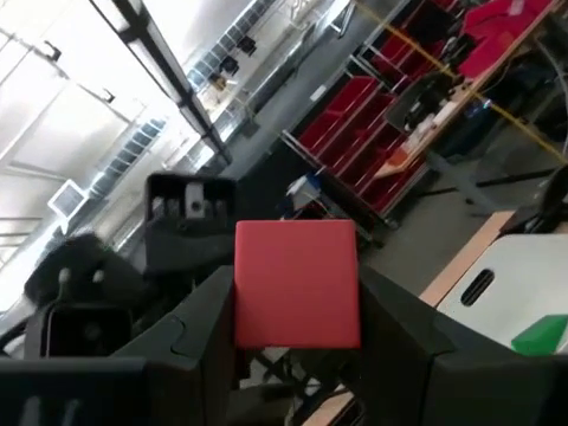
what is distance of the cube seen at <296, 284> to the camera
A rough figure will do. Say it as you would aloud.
Nine centimetres.
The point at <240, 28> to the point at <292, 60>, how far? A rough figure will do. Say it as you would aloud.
Seventy-seven centimetres.
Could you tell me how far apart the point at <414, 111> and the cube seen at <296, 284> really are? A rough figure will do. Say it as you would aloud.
Two hundred seventy centimetres.
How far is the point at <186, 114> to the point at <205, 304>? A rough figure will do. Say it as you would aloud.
Three hundred thirty-two centimetres.
